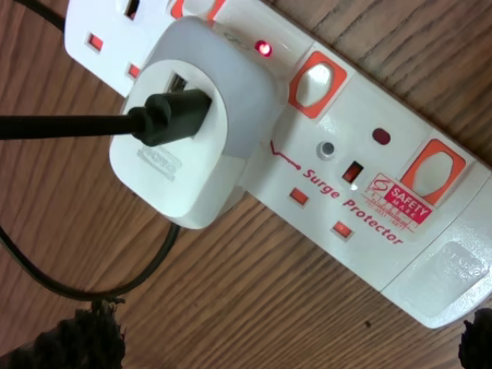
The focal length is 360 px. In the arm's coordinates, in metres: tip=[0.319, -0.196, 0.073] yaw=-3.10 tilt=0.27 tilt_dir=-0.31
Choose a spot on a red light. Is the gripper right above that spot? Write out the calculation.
Red light: at (263, 47)
Going straight down, the gripper lands at: (335, 237)
Gap right in the picture ≈ -0.029 m
Gap up in the picture ≈ 0.072 m
Picture right, in the arm's axes = (cos(yaw), sin(yaw)) = (cos(-3.10), sin(-3.10)) = (-0.999, -0.042)
Picture up, in the arm's axes = (-sin(yaw), cos(yaw)) = (0.042, -0.999)
Move = gap right × picture right + gap up × picture up = -0.029 × (-0.999, -0.042) + 0.072 × (0.042, -0.999) = (0.032, -0.071) m
Goal = tip + move = (0.319, -0.196) + (0.032, -0.071) = (0.351, -0.267) m
Length of the move = √(0.032² + (-0.071)²) = 0.078 m
Lined up (within 0.02 m)? 0.078 ≥ 0.02, so no
